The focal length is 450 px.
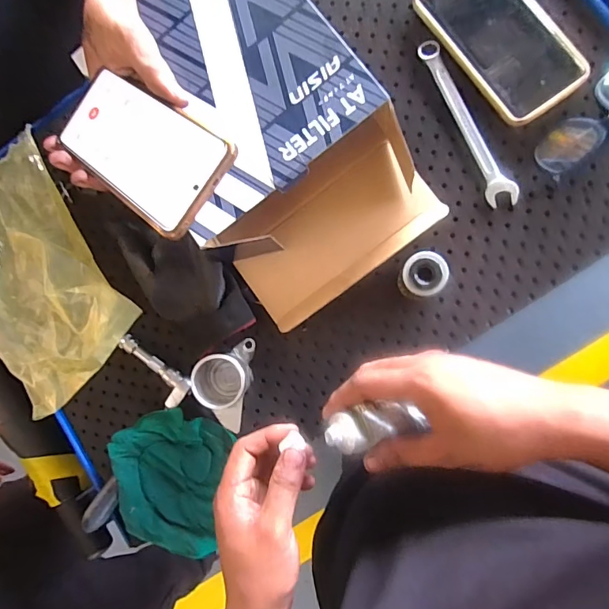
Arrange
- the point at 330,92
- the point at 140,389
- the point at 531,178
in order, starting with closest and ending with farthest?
the point at 330,92, the point at 531,178, the point at 140,389

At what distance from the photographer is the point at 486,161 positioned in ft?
1.419

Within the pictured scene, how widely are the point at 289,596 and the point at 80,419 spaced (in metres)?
0.294

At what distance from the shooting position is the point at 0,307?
1.522 ft

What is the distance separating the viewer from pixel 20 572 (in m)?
0.601

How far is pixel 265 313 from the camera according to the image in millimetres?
457

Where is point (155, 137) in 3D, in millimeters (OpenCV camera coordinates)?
(-111, -124, 335)

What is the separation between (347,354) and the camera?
44.9 centimetres

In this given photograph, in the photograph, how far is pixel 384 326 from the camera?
0.445 metres

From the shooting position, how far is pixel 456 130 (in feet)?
1.448

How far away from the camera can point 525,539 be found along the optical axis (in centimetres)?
28.6

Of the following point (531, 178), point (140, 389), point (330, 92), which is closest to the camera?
point (330, 92)

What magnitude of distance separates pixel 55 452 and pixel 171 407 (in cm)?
21.6

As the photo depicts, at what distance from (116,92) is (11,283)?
24.6 centimetres

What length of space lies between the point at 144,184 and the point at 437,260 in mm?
235

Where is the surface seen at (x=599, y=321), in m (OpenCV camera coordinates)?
(1.027, 0.060, 1.636)

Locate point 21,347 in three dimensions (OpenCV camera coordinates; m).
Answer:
(-0.305, 0.046, 0.472)

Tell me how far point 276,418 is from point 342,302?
0.134 meters

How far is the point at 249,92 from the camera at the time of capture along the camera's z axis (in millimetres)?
386

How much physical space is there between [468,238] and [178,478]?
36.6cm

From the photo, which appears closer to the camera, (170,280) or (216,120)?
(216,120)

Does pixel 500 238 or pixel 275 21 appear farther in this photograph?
pixel 500 238
